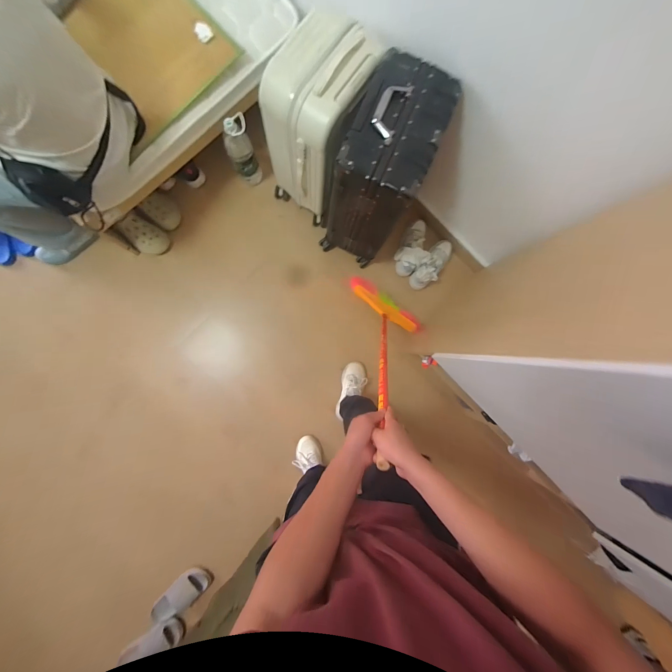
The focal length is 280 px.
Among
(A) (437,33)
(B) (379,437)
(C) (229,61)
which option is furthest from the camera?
(C) (229,61)

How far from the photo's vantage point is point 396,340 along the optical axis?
134.7cm

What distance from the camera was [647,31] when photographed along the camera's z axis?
0.635 meters

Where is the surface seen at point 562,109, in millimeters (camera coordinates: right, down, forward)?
(648, -647, 812)

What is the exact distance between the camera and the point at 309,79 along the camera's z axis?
79.5 centimetres

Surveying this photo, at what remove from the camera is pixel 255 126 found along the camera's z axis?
1.246 meters

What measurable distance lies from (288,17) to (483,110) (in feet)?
2.763

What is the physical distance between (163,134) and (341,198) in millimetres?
742

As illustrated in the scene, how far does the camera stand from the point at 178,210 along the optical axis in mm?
1395

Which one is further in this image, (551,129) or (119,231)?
(119,231)

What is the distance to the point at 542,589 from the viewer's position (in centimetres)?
31.5

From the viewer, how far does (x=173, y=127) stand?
3.513 ft

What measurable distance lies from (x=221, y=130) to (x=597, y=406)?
1594 millimetres

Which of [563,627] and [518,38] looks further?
[518,38]

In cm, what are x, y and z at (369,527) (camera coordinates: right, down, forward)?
(5.0, 28.7, 42.5)

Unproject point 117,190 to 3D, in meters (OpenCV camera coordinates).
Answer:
(-0.751, -0.502, 0.978)

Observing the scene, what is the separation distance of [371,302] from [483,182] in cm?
64.1

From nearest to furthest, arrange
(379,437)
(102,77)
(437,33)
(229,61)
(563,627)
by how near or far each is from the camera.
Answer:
1. (563,627)
2. (379,437)
3. (102,77)
4. (437,33)
5. (229,61)

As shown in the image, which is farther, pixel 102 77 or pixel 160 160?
pixel 160 160

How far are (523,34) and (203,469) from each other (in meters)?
2.756

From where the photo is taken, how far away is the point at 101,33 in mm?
1007

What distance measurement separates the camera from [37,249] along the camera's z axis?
131.6 cm

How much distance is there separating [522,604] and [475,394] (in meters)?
0.878
